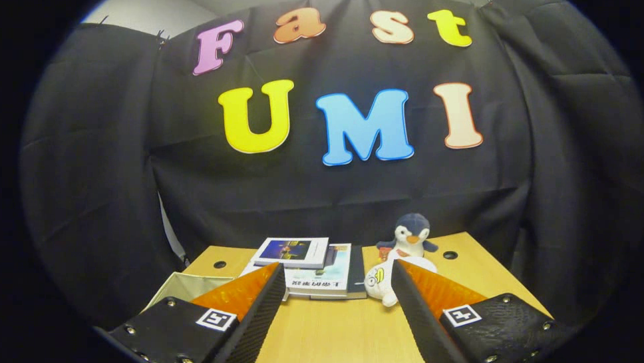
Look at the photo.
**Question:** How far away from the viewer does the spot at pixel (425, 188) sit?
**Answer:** Roughly 0.792 m from the viewpoint.

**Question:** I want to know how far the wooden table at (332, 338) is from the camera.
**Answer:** Approximately 0.383 m.

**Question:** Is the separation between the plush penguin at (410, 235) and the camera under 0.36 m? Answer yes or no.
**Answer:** no

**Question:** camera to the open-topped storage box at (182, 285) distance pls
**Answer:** It's 0.417 m away.

